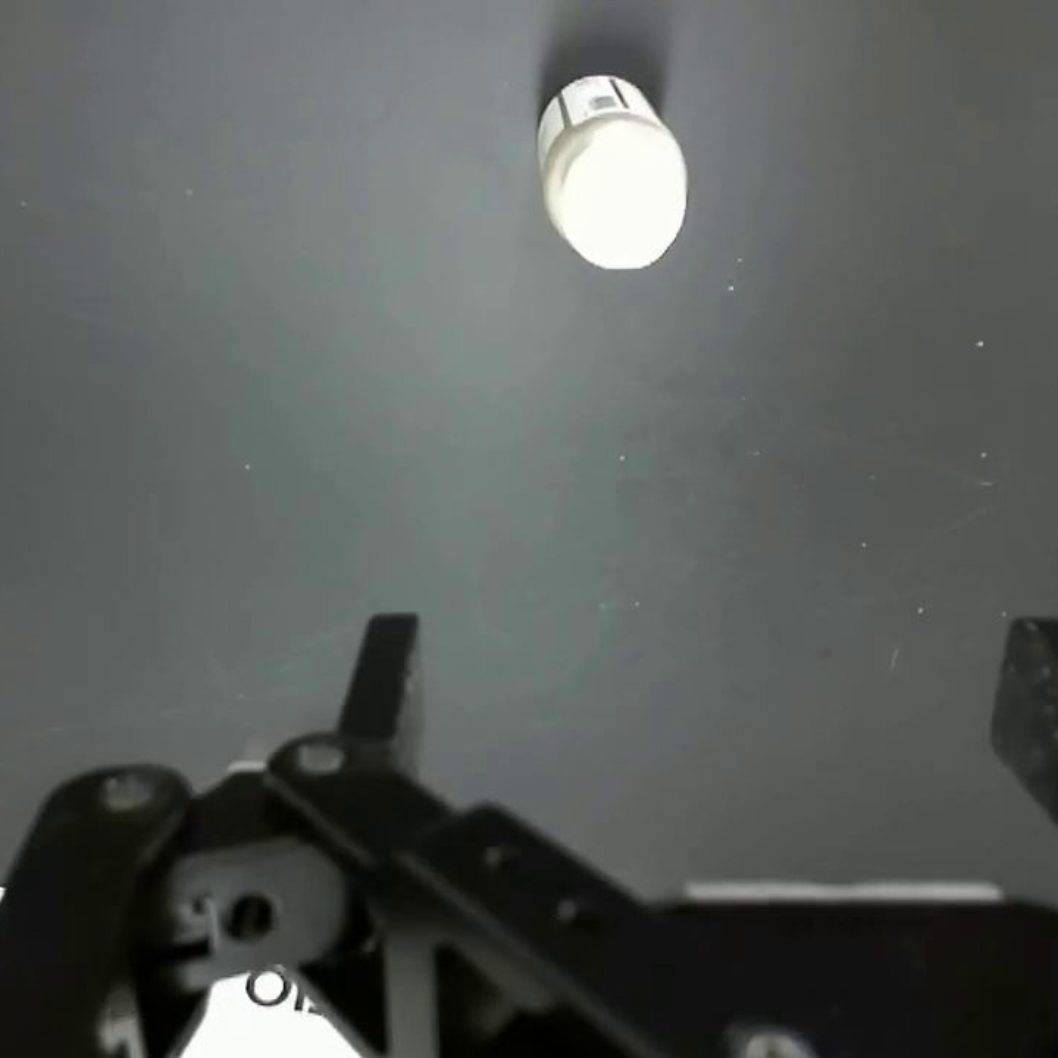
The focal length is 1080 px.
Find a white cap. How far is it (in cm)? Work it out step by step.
Pixel: (617, 163)
Endpoints: (615, 113), (615, 268)
Apparent size = 268 − 113 = 155 px
Physical size ≈ 4.9 cm
Depth = focal length × physical size ÷ apparent size = 1080 × 4.9 ÷ 155 = 34.1 cm
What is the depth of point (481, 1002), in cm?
10.3
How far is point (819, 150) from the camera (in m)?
0.451
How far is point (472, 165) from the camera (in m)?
0.451
